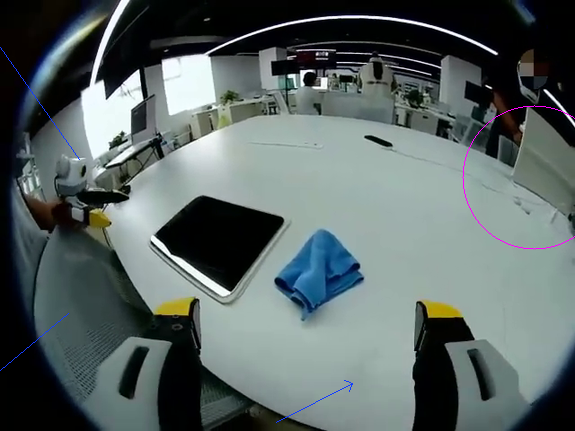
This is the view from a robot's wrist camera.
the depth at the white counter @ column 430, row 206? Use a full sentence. The camera sees the white counter @ column 430, row 206 at a depth of 30.5 cm.
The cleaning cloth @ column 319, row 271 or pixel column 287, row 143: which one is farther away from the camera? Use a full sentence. Of the cleaning cloth @ column 319, row 271 and pixel column 287, row 143, the camera is farther from pixel column 287, row 143.
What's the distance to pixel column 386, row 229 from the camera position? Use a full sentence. Pixel column 386, row 229 has a depth from the camera of 26.7 cm.
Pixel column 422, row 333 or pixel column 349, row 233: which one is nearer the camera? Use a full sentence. For pixel column 422, row 333 versus pixel column 349, row 233, closer to the camera is pixel column 422, row 333.
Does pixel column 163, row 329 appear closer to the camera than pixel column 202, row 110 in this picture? yes
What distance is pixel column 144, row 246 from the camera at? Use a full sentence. In camera coordinates, pixel column 144, row 246 has a depth of 26.8 cm.
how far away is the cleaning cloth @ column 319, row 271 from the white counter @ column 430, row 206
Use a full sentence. As the crow flies, the white counter @ column 430, row 206 to the cleaning cloth @ column 319, row 271 is 27.8 cm.
